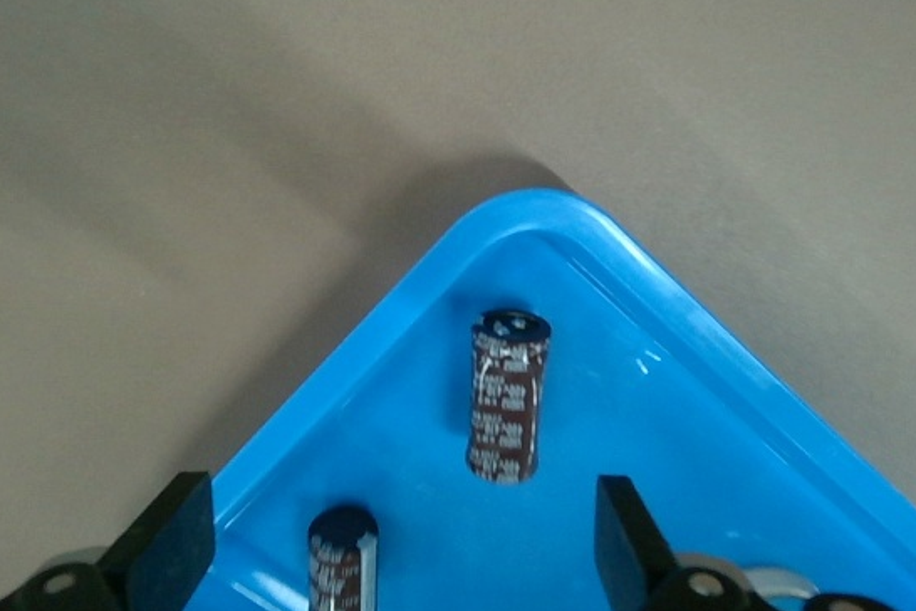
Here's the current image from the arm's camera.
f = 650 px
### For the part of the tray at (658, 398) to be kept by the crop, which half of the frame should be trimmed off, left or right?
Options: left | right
left

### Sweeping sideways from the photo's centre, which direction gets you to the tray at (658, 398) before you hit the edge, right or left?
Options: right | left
right

